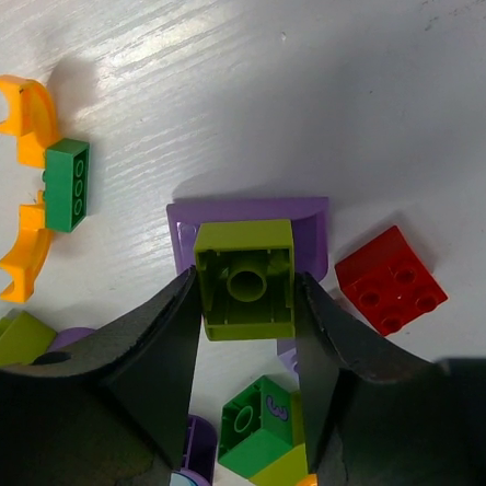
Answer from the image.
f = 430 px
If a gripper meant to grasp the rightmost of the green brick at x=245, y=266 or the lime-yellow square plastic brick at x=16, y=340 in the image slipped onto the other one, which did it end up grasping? the lime-yellow square plastic brick
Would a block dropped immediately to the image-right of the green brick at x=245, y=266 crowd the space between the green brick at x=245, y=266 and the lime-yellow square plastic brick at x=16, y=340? no
